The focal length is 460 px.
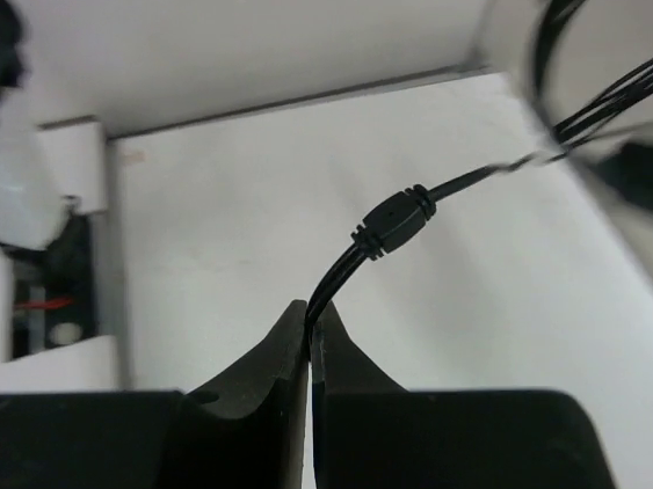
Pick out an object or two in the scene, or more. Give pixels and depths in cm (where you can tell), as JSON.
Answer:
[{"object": "cable", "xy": [468, 179]}, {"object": "small joiner", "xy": [391, 220], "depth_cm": 11.4}]

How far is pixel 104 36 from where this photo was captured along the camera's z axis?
0.69 m

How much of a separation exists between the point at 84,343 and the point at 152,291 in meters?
0.10

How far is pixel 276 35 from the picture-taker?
2.573 ft

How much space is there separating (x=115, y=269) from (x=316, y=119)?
401 mm

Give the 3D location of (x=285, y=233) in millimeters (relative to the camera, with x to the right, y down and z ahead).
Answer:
(-59, -16, 667)

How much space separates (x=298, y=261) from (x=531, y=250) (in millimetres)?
338

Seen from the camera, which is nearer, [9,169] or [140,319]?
[9,169]

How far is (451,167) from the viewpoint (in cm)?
74.1

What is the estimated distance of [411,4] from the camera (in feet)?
2.69

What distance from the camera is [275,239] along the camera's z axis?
0.66 metres

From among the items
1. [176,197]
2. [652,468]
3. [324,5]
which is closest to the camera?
[652,468]

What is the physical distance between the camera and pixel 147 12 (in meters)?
0.68

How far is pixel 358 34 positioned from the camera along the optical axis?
83.6 centimetres

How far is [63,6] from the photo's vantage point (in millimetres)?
639

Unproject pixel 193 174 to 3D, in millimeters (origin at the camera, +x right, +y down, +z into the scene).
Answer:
(-209, -110, 720)

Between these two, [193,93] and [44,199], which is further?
[193,93]

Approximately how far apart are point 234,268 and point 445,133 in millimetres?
423
